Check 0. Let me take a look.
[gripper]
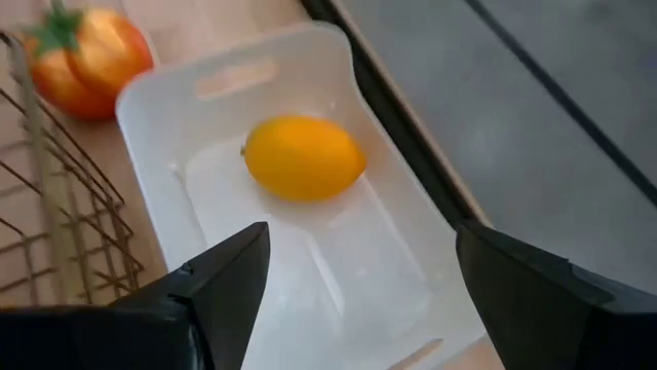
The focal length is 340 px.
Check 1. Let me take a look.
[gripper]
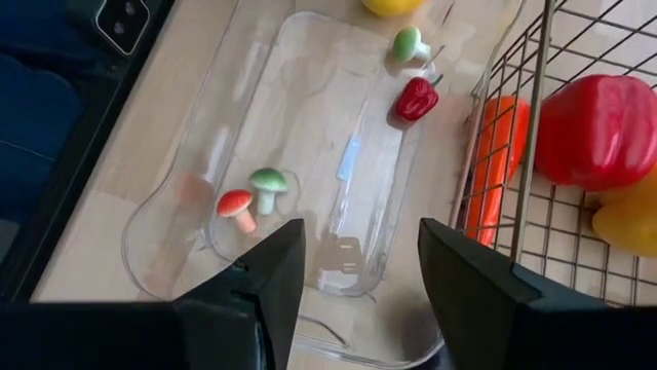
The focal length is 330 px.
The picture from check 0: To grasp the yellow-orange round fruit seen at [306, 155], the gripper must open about 55 mm.
